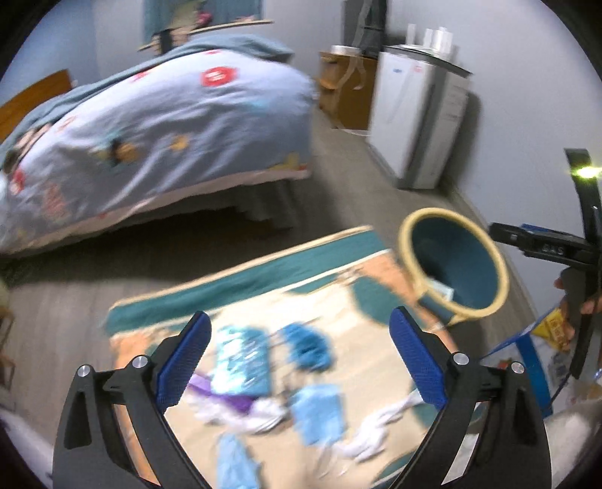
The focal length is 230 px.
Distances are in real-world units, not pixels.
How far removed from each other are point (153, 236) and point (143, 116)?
18.32 inches

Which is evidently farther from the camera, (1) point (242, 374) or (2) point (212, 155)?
(2) point (212, 155)

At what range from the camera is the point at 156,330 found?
11.53 inches

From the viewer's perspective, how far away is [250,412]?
0.733 feet

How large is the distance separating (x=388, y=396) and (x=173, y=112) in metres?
0.628

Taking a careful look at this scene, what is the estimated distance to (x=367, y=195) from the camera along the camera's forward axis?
879mm

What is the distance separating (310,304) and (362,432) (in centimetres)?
19.9

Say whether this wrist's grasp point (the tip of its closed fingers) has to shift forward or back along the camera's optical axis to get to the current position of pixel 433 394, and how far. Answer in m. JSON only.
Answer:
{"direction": "back", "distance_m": 0.070}

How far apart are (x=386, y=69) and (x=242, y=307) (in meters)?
1.060

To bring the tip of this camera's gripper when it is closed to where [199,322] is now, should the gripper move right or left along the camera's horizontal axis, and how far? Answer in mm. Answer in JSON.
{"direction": "left", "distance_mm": 47}

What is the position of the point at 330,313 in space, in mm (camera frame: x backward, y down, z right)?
(-330, 95, 42)

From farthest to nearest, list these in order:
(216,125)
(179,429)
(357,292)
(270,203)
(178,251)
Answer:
(178,251)
(270,203)
(216,125)
(357,292)
(179,429)

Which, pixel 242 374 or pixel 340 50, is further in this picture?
pixel 340 50

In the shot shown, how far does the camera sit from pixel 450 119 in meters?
0.660

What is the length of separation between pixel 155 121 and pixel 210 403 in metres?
0.527

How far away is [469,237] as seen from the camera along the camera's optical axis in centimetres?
43.0

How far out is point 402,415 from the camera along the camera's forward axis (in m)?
0.229

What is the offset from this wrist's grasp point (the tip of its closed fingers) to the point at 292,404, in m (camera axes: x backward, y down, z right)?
(-0.101, 0.151, -0.010)

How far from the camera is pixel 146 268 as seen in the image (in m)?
0.628

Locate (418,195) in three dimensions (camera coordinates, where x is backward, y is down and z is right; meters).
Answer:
(-0.906, -0.234, 0.514)

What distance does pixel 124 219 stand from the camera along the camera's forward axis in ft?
1.550

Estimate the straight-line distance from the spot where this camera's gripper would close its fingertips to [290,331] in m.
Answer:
0.154

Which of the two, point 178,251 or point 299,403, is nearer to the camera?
point 299,403

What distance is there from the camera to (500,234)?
6.50 inches

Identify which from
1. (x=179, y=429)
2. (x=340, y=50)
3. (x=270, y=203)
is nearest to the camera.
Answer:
(x=179, y=429)

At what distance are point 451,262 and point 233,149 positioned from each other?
56.6 cm

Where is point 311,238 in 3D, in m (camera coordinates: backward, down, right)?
(-0.726, -0.031, 0.033)
